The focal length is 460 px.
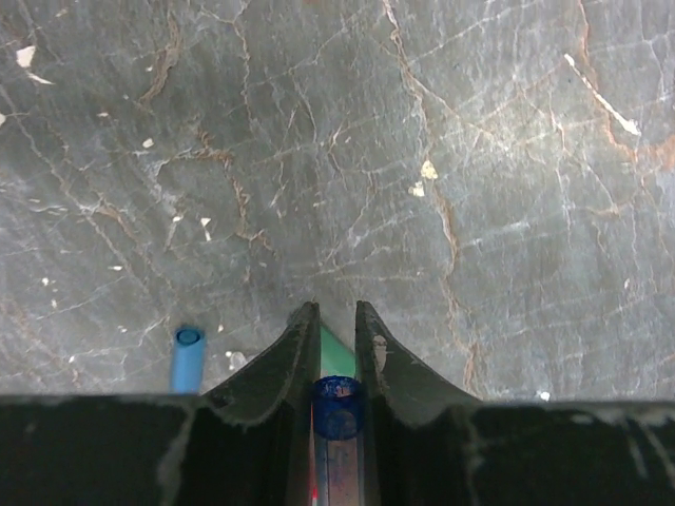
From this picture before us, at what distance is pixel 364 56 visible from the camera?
13.0cm

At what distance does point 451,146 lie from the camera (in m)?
0.140

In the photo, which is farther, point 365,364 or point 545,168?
point 545,168

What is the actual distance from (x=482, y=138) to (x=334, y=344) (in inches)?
3.69

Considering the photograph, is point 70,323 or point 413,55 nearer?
point 413,55

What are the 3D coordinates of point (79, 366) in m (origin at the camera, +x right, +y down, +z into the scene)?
(-0.114, 0.050, 0.202)

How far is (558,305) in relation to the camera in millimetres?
165

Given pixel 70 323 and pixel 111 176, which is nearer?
pixel 111 176

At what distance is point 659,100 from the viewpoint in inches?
5.06

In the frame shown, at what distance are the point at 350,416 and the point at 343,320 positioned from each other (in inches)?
2.92

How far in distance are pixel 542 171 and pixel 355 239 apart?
0.064m

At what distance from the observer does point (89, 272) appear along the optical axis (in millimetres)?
177

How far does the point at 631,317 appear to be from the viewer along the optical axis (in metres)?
0.164

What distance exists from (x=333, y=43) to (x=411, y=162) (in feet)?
0.139

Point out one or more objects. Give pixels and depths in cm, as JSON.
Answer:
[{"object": "green cap", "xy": [336, 353], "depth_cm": 18.0}, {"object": "light blue cap", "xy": [187, 359], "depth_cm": 18.3}, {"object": "dark blue pen cap", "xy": [336, 405], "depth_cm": 10.3}]

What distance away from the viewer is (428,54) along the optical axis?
129 millimetres

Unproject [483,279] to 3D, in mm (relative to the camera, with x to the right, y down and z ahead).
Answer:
(52, 10, 162)

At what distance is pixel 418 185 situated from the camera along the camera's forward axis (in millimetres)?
147
